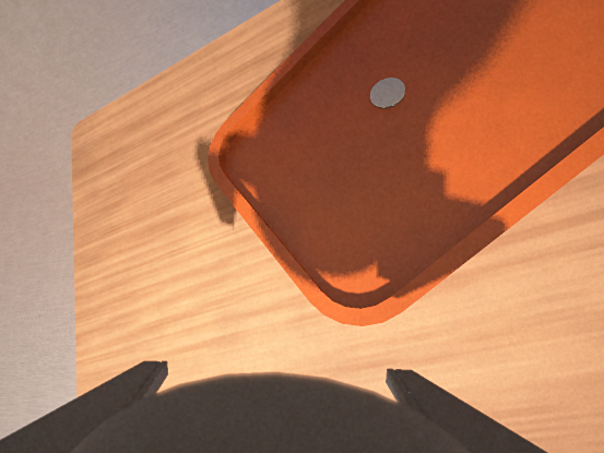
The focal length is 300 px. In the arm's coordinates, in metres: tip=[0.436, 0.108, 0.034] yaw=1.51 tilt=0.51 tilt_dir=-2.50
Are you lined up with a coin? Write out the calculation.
Coin: at (387, 93)
Spot straight below the gripper: (312, 353)
Offset right in the picture ~ 0.043 m
Offset up in the picture ~ 0.139 m
Picture right, in the arm's axes = (cos(yaw), sin(yaw)) = (cos(1.51), sin(1.51)) = (0.061, 0.998)
Picture up, in the arm's axes = (-sin(yaw), cos(yaw)) = (-0.998, 0.061)
Move = offset right * picture right + offset up * picture up = 0.043 * (0.061, 0.998) + 0.139 * (-0.998, 0.061) = (-0.136, 0.051) m
Goal = tip + move = (0.436, 0.108) + (-0.136, 0.051) = (0.300, 0.159) m
Length of the move = sqrt((-0.136)**2 + 0.051**2) = 0.145 m
Lined up (within 0.02 m)? 0.145 >= 0.02, so no
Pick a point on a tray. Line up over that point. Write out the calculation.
Tray: at (422, 152)
Spot straight below the gripper: (312, 353)
Offset right in the picture ~ 0.058 m
Offset up in the picture ~ 0.102 m
Picture right, in the arm's axes = (cos(yaw), sin(yaw)) = (cos(1.51), sin(1.51)) = (0.061, 0.998)
Picture up, in the arm's axes = (-sin(yaw), cos(yaw)) = (-0.998, 0.061)
Move = offset right * picture right + offset up * picture up = 0.058 * (0.061, 0.998) + 0.102 * (-0.998, 0.061) = (-0.098, 0.064) m
Goal = tip + move = (0.436, 0.108) + (-0.098, 0.064) = (0.338, 0.172) m
Length of the move = sqrt((-0.098)**2 + 0.064**2) = 0.117 m
Lined up already (within 0.02 m)? 0.117 >= 0.02, so no
